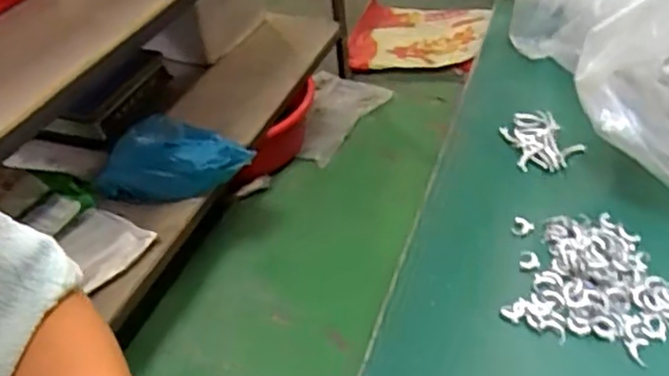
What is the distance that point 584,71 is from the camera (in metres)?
0.41

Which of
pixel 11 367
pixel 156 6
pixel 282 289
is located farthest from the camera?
pixel 282 289

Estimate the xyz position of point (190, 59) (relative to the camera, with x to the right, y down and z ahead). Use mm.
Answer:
(-368, -328, 1700)

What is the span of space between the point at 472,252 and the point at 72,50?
3.184 ft

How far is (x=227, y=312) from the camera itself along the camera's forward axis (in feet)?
4.23

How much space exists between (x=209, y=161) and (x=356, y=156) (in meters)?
0.50

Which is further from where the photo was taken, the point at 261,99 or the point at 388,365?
the point at 261,99

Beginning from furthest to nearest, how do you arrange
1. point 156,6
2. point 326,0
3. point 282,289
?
point 326,0
point 282,289
point 156,6

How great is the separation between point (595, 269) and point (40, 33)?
1.08 metres

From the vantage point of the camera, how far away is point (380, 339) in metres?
0.38

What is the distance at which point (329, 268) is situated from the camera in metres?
1.36

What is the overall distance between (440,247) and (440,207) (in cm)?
4.4

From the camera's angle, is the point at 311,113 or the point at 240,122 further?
the point at 311,113

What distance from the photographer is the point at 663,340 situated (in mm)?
362

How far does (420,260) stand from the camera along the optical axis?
425 millimetres

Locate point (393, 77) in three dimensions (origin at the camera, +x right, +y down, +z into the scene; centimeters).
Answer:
(16.5, -30.9, 186.4)

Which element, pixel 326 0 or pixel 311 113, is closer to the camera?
pixel 311 113

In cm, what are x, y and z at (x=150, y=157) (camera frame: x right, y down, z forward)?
(-34.3, -5.7, 123.9)

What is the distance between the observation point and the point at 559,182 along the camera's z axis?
46.9 cm

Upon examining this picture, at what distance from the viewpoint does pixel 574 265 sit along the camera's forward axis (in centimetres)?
39.6

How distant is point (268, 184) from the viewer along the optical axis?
1.58 metres

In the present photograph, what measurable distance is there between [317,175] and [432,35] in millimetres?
613

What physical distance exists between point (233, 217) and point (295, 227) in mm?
153
